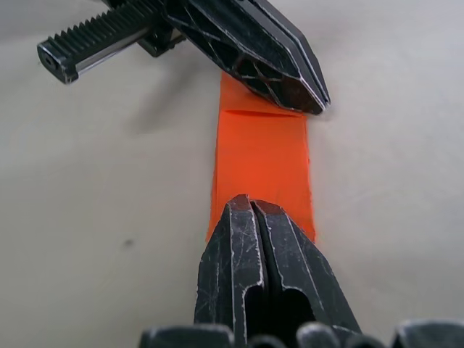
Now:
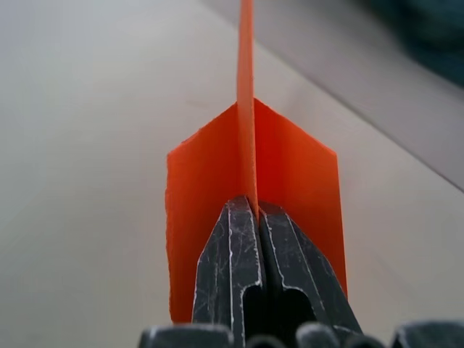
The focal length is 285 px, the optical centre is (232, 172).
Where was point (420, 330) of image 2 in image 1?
on the gripper
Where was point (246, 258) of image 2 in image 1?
on the gripper
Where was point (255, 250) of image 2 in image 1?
on the gripper
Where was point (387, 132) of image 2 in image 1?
out of view
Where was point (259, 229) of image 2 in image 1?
on the gripper
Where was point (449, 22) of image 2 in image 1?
out of view
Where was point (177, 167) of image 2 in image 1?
moved
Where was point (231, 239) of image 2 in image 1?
on the gripper
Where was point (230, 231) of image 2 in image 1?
on the gripper
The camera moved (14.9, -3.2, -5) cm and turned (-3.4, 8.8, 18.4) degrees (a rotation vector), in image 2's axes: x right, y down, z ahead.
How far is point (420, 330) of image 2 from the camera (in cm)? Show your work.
Match in image 1: it moves with the camera, so can't triangulate
Depth by eye ≈ 4.8 cm
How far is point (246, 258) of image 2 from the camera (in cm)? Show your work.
Match in image 1: it moves with the camera, so can't triangulate
Depth by eye ≈ 6.3 cm
